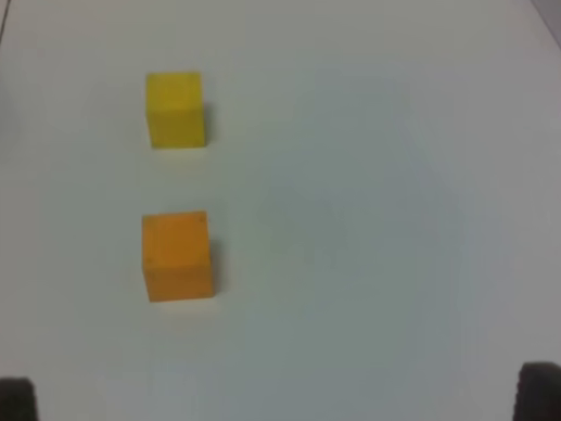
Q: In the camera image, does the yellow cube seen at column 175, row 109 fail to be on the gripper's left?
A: no
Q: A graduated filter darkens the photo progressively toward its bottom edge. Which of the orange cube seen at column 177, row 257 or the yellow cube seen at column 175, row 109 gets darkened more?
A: the orange cube
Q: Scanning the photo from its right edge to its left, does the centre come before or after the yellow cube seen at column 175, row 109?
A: before
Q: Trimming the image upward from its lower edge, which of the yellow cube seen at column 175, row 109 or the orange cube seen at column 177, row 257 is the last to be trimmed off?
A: the yellow cube
